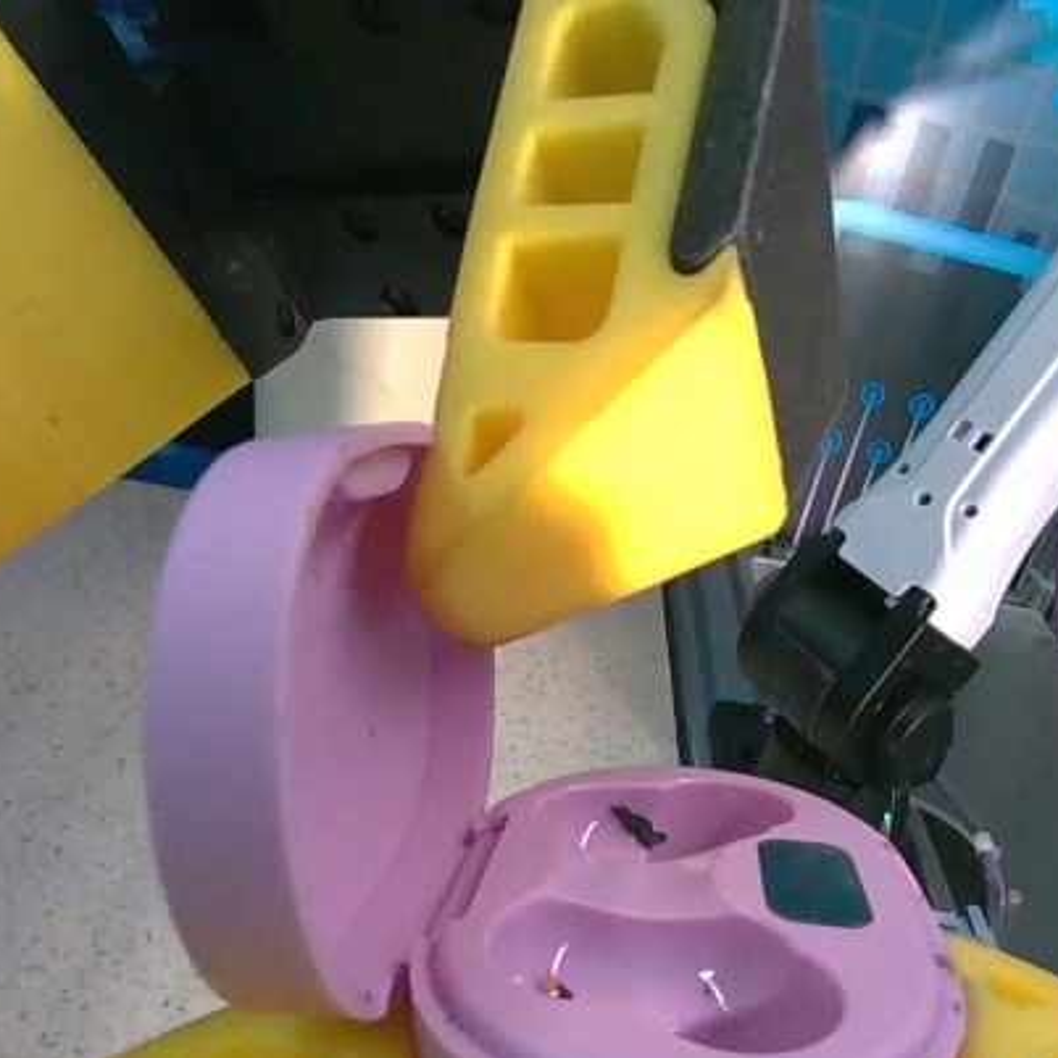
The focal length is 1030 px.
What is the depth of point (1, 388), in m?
0.119
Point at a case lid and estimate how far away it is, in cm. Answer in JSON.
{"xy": [319, 725], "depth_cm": 6.4}
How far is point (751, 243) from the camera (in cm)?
8.3
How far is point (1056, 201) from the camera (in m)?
0.634
